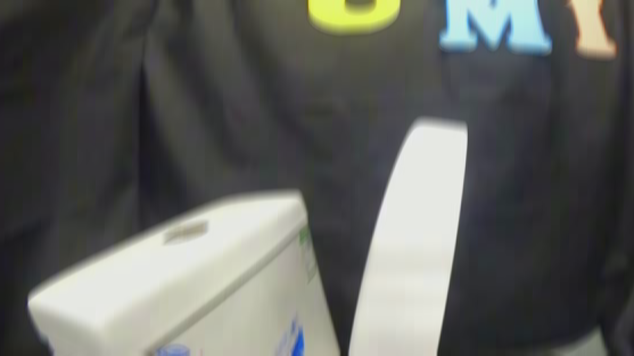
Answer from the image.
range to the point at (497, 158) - 38.4 inches
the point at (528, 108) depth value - 37.7 inches
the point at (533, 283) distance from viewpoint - 38.0 inches
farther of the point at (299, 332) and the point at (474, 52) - The point at (474, 52)
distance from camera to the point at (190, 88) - 43.9 inches
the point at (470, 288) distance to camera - 39.2 inches
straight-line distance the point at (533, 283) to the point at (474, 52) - 33.4 inches
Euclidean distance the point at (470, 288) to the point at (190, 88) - 44.3 inches
